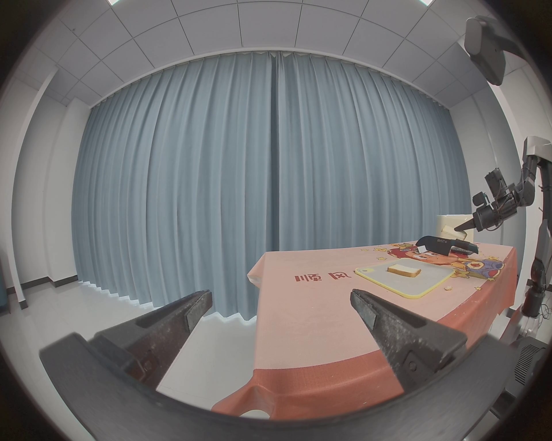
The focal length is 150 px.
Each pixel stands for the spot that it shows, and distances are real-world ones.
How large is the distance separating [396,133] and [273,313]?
1.91 metres

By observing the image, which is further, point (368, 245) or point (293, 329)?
point (368, 245)

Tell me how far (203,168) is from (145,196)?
62.2 cm

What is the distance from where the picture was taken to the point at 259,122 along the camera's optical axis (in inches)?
44.55

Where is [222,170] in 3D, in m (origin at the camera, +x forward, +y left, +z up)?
(1.124, 0.413, 0.390)

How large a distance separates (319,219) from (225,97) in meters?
1.41

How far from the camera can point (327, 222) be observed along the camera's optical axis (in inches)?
46.36

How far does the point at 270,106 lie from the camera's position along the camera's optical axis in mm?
1139

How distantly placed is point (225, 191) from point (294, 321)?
1.10 m

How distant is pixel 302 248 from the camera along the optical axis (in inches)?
45.79

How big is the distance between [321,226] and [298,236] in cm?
21.5

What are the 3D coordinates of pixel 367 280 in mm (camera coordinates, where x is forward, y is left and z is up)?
(309, -223, -148)

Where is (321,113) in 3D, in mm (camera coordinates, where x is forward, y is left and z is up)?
(1157, -424, 967)

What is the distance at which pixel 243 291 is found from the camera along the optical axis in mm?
1135

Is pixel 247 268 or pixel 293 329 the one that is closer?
pixel 293 329

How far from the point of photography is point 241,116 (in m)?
1.12

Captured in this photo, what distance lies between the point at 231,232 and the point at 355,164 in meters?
1.20

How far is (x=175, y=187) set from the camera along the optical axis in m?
1.11

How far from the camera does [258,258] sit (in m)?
1.14

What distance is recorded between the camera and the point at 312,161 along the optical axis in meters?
1.17
